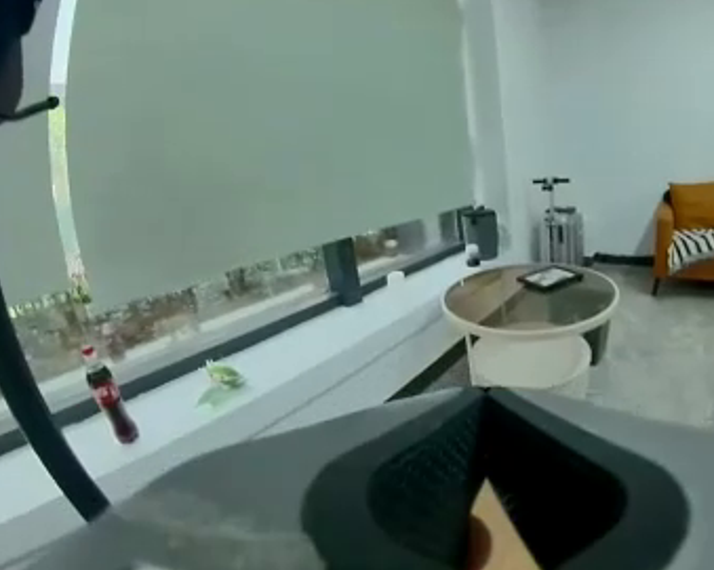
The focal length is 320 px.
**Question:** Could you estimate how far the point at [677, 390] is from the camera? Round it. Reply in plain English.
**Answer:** Its depth is about 77 cm.

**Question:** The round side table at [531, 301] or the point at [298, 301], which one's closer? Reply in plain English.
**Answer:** The round side table at [531, 301] is nearer.

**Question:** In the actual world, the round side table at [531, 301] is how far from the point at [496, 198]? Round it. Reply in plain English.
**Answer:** Roughly 93 cm in a straight line.

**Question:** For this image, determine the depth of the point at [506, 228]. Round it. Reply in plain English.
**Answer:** 161 cm from the camera.

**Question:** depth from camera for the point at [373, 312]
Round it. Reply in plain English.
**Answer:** Maybe 124 cm.

